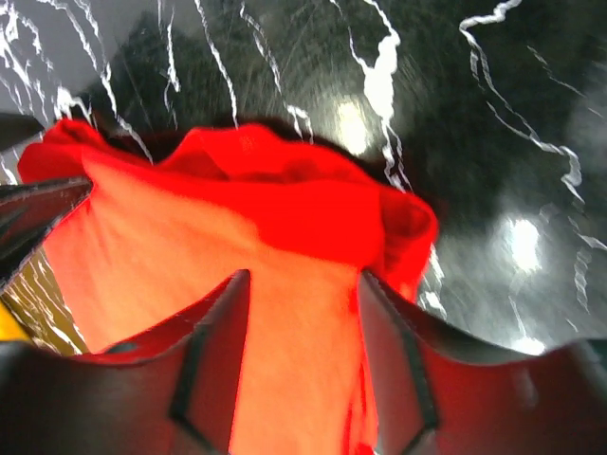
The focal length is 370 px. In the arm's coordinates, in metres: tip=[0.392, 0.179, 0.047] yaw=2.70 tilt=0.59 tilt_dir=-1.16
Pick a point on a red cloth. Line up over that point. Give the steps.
Red cloth: at (285, 217)
Where the gripper would land: (310, 271)
Error right in the image ≈ -0.014 m
Error up in the image ≈ 0.019 m
Image right, in the arm's axes = (cos(yaw), sin(yaw)) = (cos(2.70), sin(2.70)) = (-0.904, 0.427)
Image up, in the arm's axes = (-sin(yaw), cos(yaw)) = (-0.427, -0.904)
Move = error right × image right + error up × image up = -0.014 × (-0.904, 0.427) + 0.019 × (-0.427, -0.904) = (0.005, -0.023) m
Target = tip + move = (0.392, 0.179) + (0.005, -0.023) = (0.397, 0.156) m
Distance to move = √(0.005² + (-0.023)²) = 0.024 m
Lined up before moving (within 0.02 m)? 0.024 ≥ 0.02, so no
